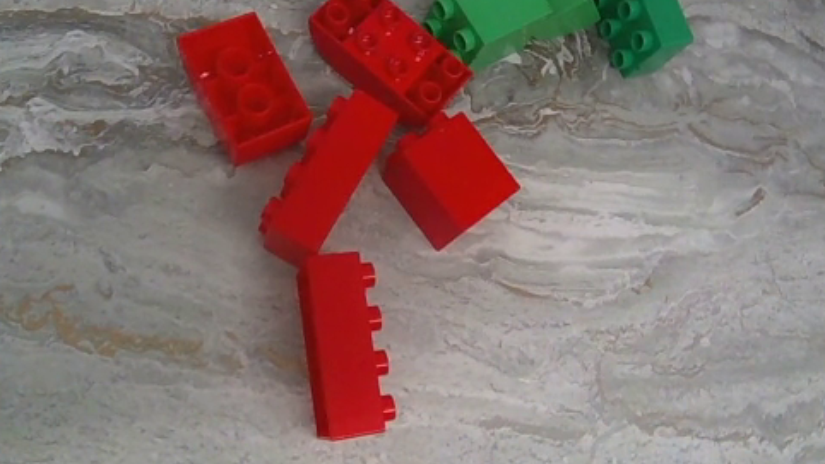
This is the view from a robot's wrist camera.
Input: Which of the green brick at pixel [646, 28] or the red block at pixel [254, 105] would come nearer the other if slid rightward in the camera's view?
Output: the red block
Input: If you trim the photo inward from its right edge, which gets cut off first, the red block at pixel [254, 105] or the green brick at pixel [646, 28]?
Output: the green brick
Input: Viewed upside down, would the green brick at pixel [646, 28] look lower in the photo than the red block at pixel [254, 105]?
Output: yes
